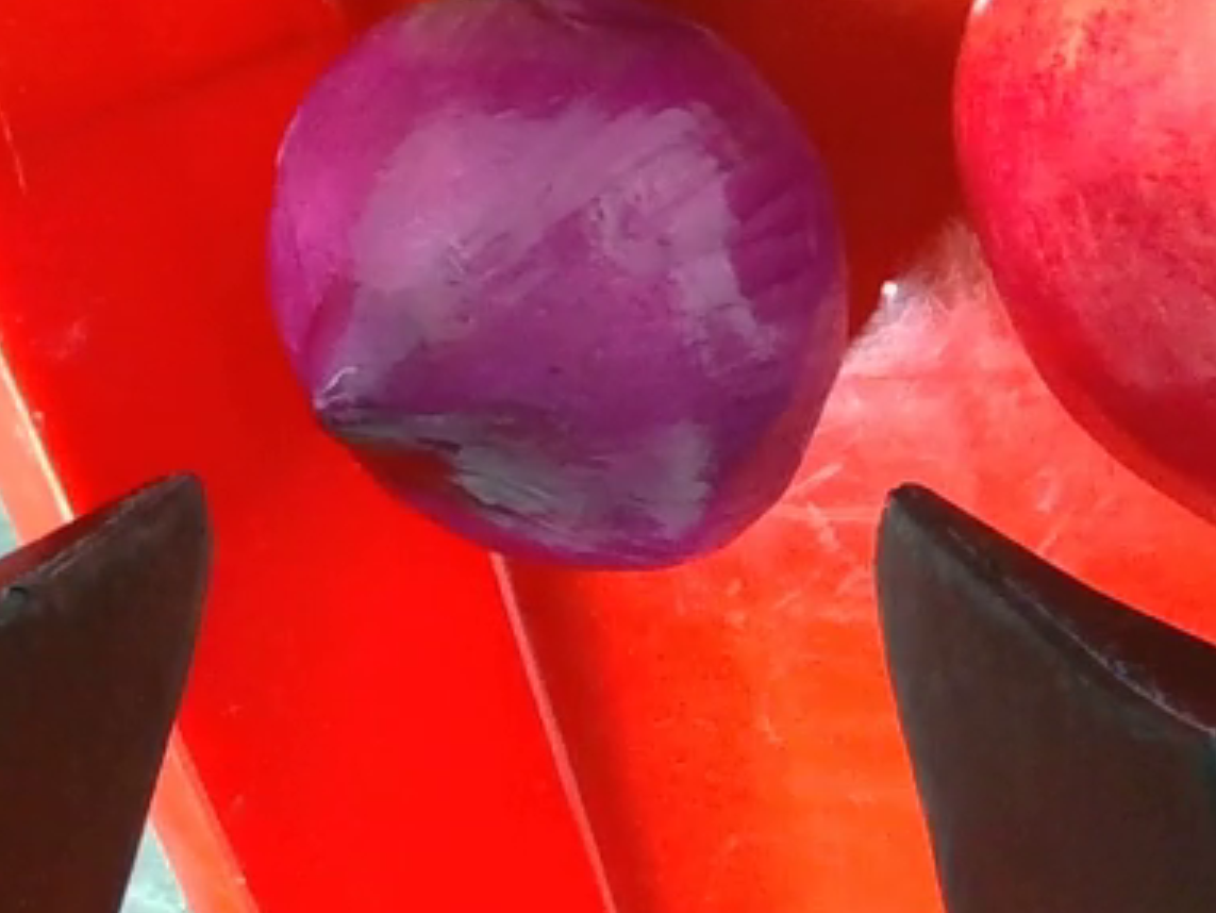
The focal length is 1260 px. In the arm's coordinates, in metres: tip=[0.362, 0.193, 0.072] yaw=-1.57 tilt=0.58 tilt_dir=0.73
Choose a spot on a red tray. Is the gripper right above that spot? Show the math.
Red tray: at (540, 847)
Going straight down, the gripper lands at: (532, 509)
Gap right in the image: about -0.019 m
Gap up in the image: about -0.104 m
Image right, in the arm's axes = (cos(yaw), sin(yaw)) = (cos(-1.57), sin(-1.57)) = (0.001, -1.000)
Image up, in the arm's axes = (-sin(yaw), cos(yaw)) = (1.000, 0.001)
Move = gap right * image right + gap up * image up = -0.019 * (0.001, -1.000) + (-0.104) * (1.000, 0.001) = (-0.104, 0.019) m
New position = tip + move = (0.362, 0.193) + (-0.104, 0.019) = (0.258, 0.212) m
Length of the move = sqrt((-0.104)^2 + 0.019^2) = 0.106 m
Lined up (within 0.02 m)? 0.106 >= 0.02, so no
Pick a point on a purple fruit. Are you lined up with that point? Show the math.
Purple fruit: at (556, 247)
Going straight down, the gripper lands at: (532, 509)
Gap right in the image: about 0.004 m
Gap up in the image: about 0.034 m
Image right, in the arm's axes = (cos(yaw), sin(yaw)) = (cos(-1.57), sin(-1.57)) = (0.001, -1.000)
Image up, in the arm's axes = (-sin(yaw), cos(yaw)) = (1.000, 0.001)
Move = gap right * image right + gap up * image up = 0.004 * (0.001, -1.000) + 0.034 * (1.000, 0.001) = (0.034, -0.004) m
New position = tip + move = (0.362, 0.193) + (0.034, -0.004) = (0.396, 0.189) m
Length of the move = sqrt(0.034^2 + (-0.004)^2) = 0.034 m
Lined up (within 0.02 m)? 0.034 >= 0.02, so no
